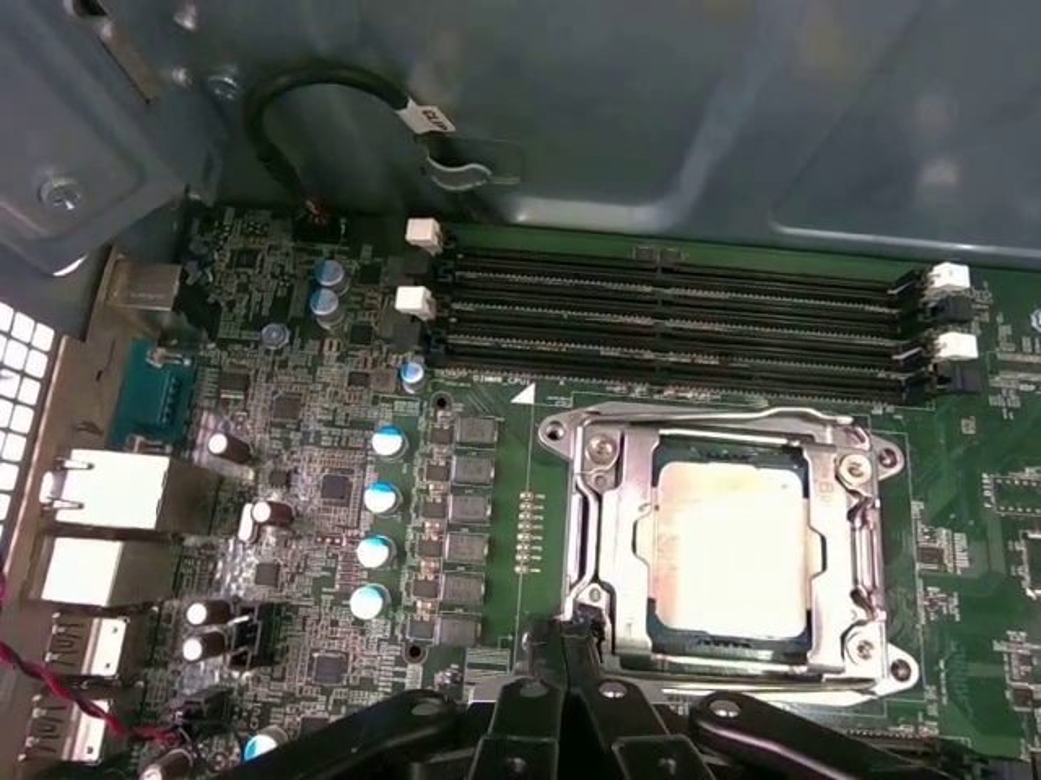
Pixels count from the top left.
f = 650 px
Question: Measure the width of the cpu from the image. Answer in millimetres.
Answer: 44

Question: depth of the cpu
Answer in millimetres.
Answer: 168

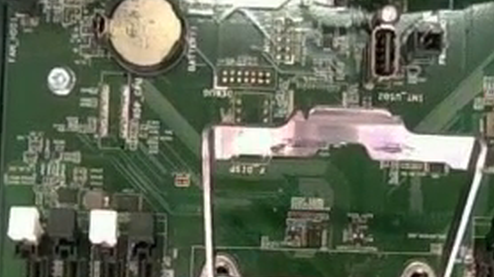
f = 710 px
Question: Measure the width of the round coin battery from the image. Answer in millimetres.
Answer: 23

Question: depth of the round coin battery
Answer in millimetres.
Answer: 194

